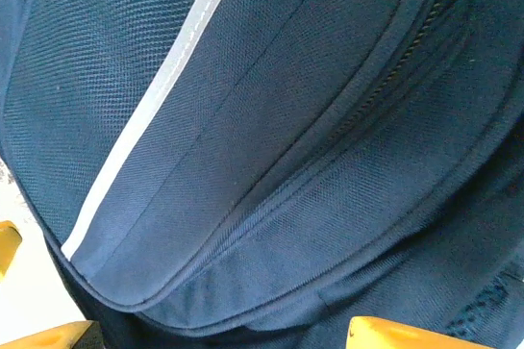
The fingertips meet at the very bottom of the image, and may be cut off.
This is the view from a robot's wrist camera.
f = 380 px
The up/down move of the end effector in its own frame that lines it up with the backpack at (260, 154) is 27mm up.
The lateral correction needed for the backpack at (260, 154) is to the right.
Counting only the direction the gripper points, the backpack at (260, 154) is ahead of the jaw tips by 59mm.
